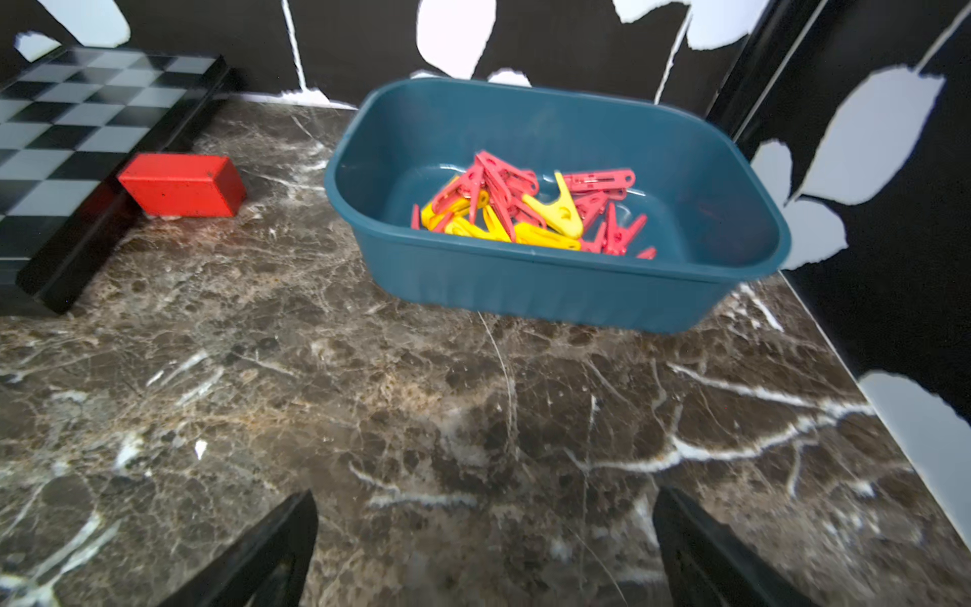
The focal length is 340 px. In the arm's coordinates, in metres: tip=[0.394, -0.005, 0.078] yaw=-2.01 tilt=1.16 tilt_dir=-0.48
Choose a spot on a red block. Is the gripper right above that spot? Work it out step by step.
Red block: at (177, 184)
Spot straight below the gripper: (468, 546)
Error right in the image ≈ -0.200 m
Error up in the image ≈ 0.180 m
Image right, in the arm's axes = (cos(yaw), sin(yaw)) = (cos(-2.01), sin(-2.01)) = (-0.425, -0.905)
Image up, in the arm's axes = (-sin(yaw), cos(yaw)) = (0.905, -0.425)
Move = error right * image right + error up * image up = -0.200 * (-0.425, -0.905) + 0.180 * (0.905, -0.425) = (0.248, 0.105) m
Goal = tip + move = (0.394, -0.005) + (0.248, 0.105) = (0.642, 0.100) m
Length of the move = sqrt(0.248^2 + 0.105^2) = 0.269 m
Lined up (within 0.02 m)? 0.269 >= 0.02, so no
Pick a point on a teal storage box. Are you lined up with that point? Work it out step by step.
Teal storage box: at (420, 129)
Spot straight below the gripper: (468, 546)
Error right in the image ≈ -0.048 m
Error up in the image ≈ 0.250 m
Image right, in the arm's axes = (cos(yaw), sin(yaw)) = (cos(-2.01), sin(-2.01)) = (-0.425, -0.905)
Image up, in the arm's axes = (-sin(yaw), cos(yaw)) = (0.905, -0.425)
Move = error right * image right + error up * image up = -0.048 * (-0.425, -0.905) + 0.250 * (0.905, -0.425) = (0.247, -0.063) m
Goal = tip + move = (0.394, -0.005) + (0.247, -0.063) = (0.641, -0.068) m
Length of the move = sqrt(0.247^2 + (-0.063)^2) = 0.255 m
Lined up (within 0.02 m)? 0.255 >= 0.02, so no
